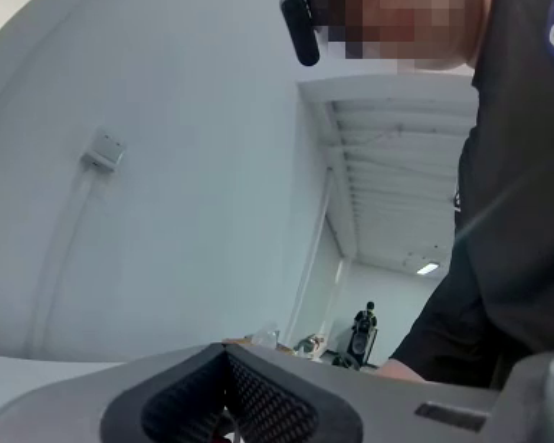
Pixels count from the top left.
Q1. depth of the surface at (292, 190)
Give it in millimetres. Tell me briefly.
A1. The surface at (292, 190) sits about 1526 mm away.

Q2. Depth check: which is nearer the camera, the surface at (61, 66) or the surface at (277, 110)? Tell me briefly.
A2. The surface at (61, 66) is nearer.

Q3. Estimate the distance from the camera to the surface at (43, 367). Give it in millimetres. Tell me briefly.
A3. 206 mm, roughly.

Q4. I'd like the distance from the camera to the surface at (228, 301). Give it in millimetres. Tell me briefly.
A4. Maybe 961 mm.

